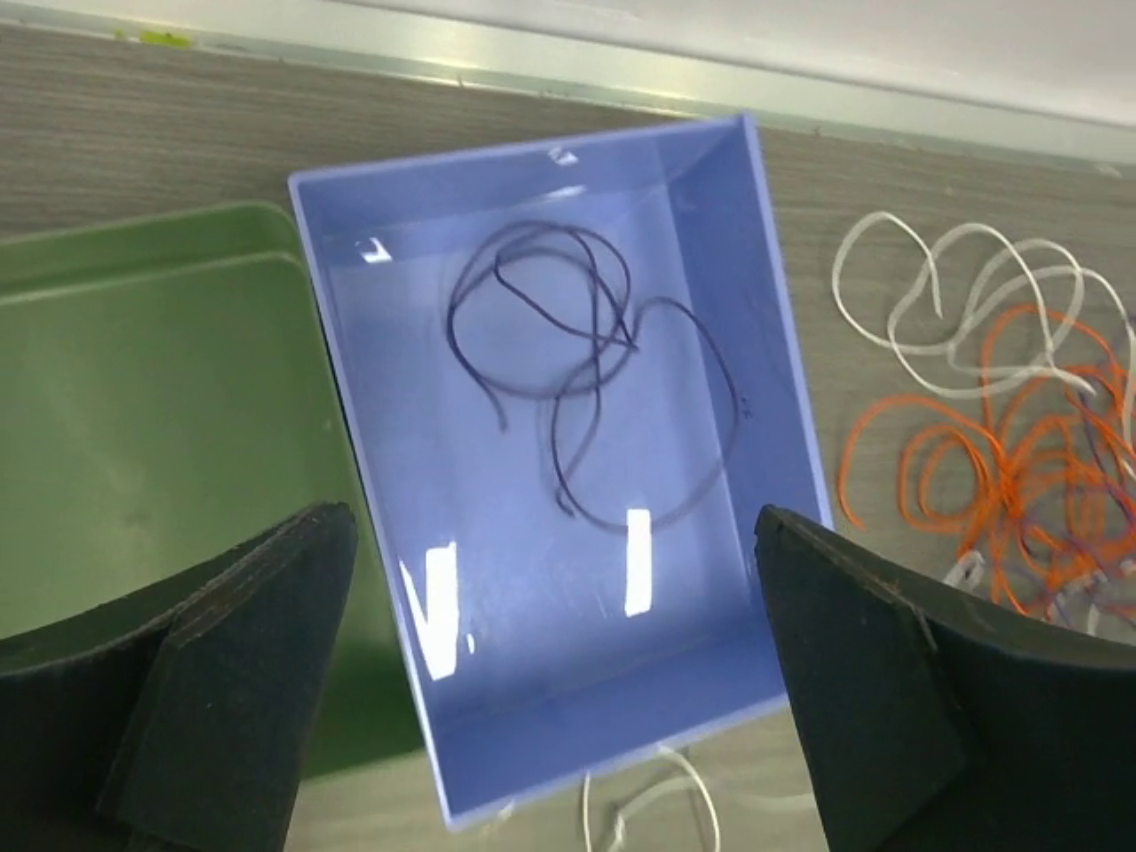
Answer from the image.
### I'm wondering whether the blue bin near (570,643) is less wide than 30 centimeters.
yep

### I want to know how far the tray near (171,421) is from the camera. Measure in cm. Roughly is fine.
28 centimeters

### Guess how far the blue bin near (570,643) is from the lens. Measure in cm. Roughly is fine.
32 centimeters

